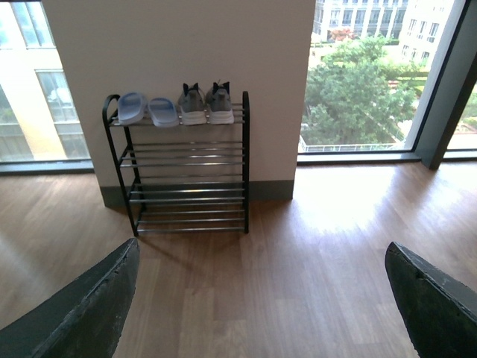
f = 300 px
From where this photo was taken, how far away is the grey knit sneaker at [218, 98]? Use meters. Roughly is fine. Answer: About 1.01 m from the camera.
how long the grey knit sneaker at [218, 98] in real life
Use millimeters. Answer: It's 149 mm long.
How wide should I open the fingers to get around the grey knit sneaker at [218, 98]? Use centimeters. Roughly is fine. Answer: Around 8 cm across.
